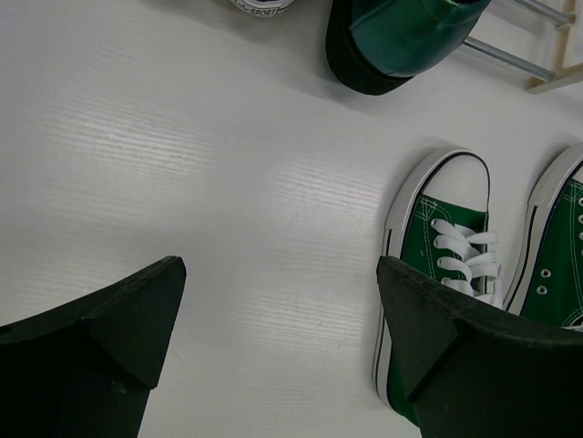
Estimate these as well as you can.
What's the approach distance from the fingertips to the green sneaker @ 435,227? I'd say 10.9 centimeters.
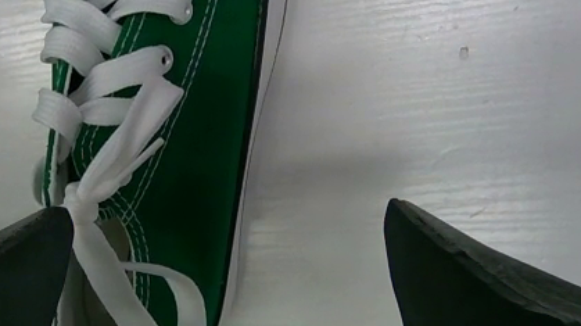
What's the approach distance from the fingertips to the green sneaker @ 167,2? I'd say 6.3 centimeters.
